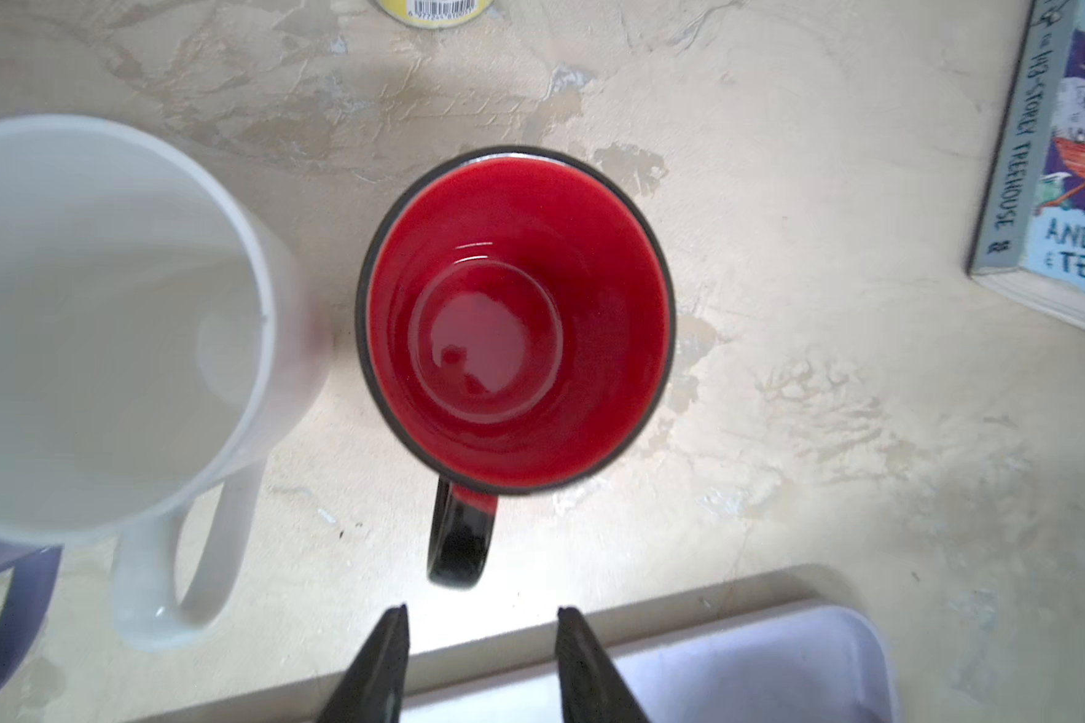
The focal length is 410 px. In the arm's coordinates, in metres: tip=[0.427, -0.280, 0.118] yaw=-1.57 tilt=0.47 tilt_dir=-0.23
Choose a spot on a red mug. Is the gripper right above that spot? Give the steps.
Red mug: at (517, 298)
Going straight down, the gripper lands at: (470, 546)
Gap right in the picture: about 0.029 m
Gap up in the picture: about 0.076 m
Picture right, in the arm's axes = (cos(yaw), sin(yaw)) = (cos(-1.57), sin(-1.57)) = (0.001, -1.000)
Picture up, in the arm's axes = (-sin(yaw), cos(yaw)) = (1.000, 0.001)
Move = gap right * picture right + gap up * picture up = 0.029 * (0.001, -1.000) + 0.076 * (1.000, 0.001) = (0.076, -0.029) m
Goal = tip + move = (0.427, -0.280) + (0.076, -0.029) = (0.503, -0.309) m
Length of the move = sqrt(0.076^2 + (-0.029)^2) = 0.081 m
Lined up (within 0.02 m)? 0.081 >= 0.02, so no
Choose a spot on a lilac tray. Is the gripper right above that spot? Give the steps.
Lilac tray: at (779, 671)
Going straight down, the gripper lands at: (470, 546)
Gap right in the picture: about 0.163 m
Gap up in the picture: about -0.097 m
Picture right, in the arm's axes = (cos(yaw), sin(yaw)) = (cos(-1.57), sin(-1.57)) = (0.001, -1.000)
Picture up, in the arm's axes = (-sin(yaw), cos(yaw)) = (1.000, 0.001)
Move = gap right * picture right + gap up * picture up = 0.163 * (0.001, -1.000) + (-0.097) * (1.000, 0.001) = (-0.097, -0.163) m
Goal = tip + move = (0.427, -0.280) + (-0.097, -0.163) = (0.330, -0.443) m
Length of the move = sqrt((-0.097)^2 + (-0.163)^2) = 0.190 m
Lined up (within 0.02 m)? 0.190 >= 0.02, so no
